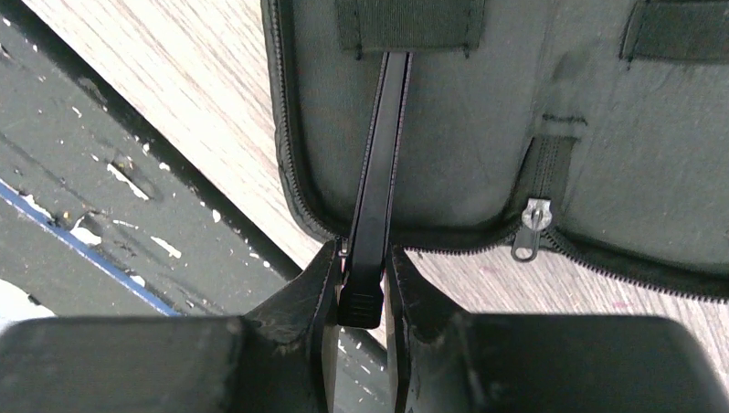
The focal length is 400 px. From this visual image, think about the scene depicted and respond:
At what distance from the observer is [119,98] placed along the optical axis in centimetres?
14.2

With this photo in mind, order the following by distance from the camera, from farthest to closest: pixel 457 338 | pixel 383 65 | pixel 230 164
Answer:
pixel 230 164, pixel 383 65, pixel 457 338

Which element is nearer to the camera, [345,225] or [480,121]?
[480,121]

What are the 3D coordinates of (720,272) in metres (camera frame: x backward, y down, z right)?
(-0.155, 0.027, 0.144)

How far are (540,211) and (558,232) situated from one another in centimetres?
1.7

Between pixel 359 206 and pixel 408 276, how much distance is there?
0.103 feet

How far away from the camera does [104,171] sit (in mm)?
155

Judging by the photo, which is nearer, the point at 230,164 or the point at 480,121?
the point at 480,121

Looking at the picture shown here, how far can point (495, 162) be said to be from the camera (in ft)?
0.458

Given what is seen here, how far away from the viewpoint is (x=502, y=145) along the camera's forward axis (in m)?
0.136

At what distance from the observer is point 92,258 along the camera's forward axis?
17.7 centimetres

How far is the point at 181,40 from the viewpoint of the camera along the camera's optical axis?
0.423 ft

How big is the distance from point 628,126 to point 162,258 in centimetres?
19.3

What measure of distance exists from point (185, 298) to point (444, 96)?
0.151 meters

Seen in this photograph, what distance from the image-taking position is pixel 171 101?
140 mm

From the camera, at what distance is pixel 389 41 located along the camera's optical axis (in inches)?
4.70

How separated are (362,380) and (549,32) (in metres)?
0.194

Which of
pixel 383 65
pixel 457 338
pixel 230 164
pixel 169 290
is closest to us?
pixel 457 338

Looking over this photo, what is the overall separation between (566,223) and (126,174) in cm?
17.5

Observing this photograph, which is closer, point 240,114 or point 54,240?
point 240,114

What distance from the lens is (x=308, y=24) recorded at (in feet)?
0.406

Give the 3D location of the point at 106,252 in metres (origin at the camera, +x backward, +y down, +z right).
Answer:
(-0.176, 0.020, -0.114)

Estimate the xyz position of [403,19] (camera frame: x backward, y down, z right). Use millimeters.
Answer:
(-116, -55, 12)
